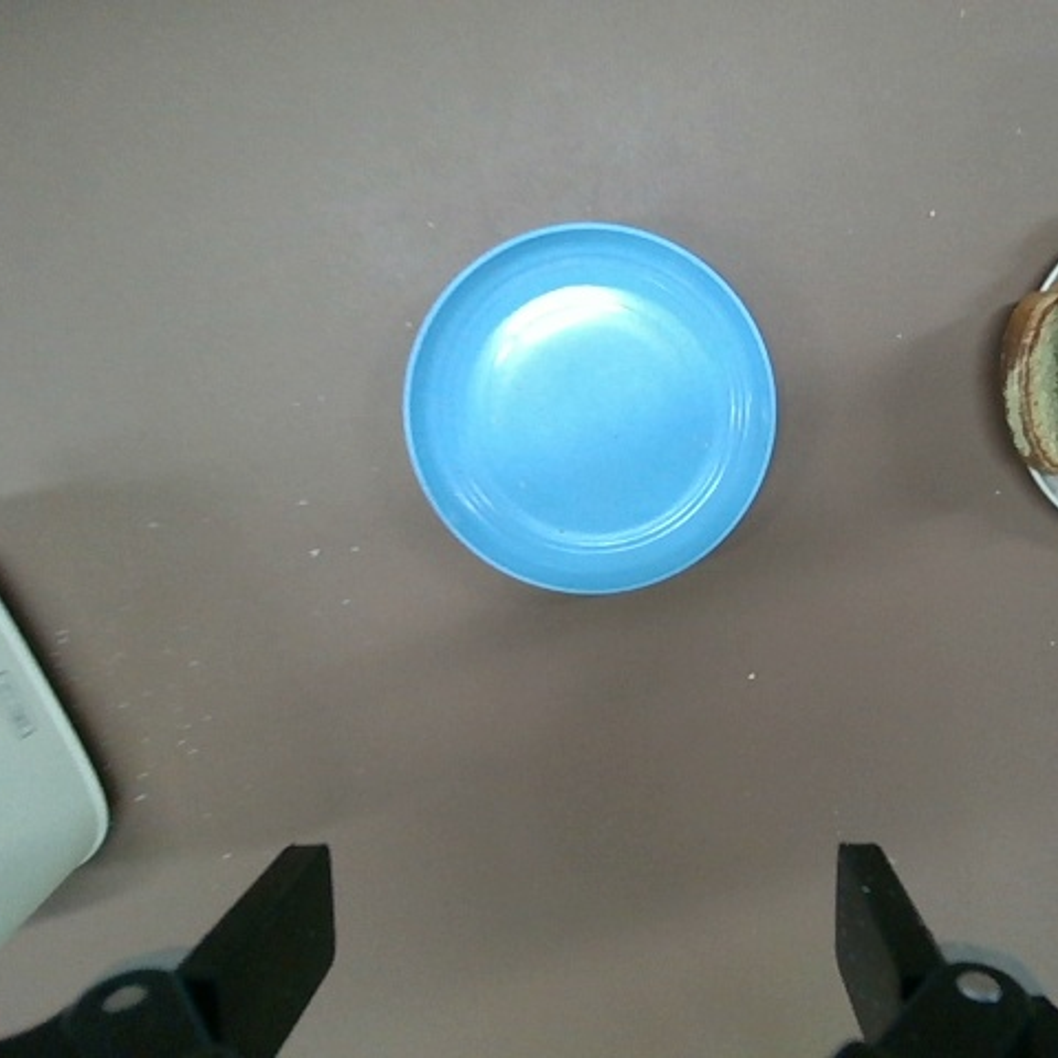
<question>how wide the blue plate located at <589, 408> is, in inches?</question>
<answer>Around 7.9 inches, I'd say.</answer>
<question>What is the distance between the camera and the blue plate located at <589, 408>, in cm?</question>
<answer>It's about 47.5 centimetres away.</answer>
